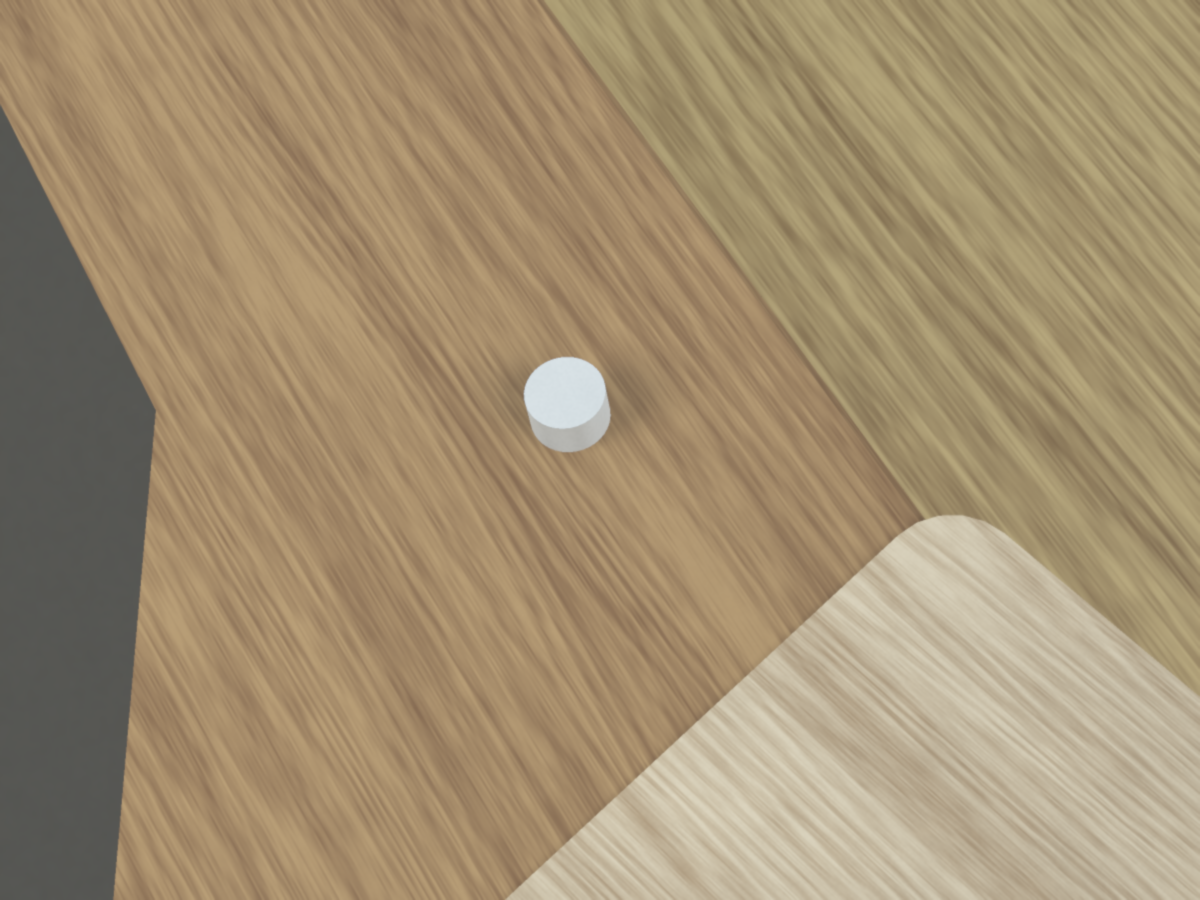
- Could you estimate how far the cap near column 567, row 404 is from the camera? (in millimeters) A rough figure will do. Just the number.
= 634
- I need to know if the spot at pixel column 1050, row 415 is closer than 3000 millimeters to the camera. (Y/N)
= Y
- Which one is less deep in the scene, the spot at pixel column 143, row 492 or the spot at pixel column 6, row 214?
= spot at pixel column 6, row 214
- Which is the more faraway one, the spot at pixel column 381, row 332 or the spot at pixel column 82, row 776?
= spot at pixel column 381, row 332
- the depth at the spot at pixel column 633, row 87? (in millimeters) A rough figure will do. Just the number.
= 1671
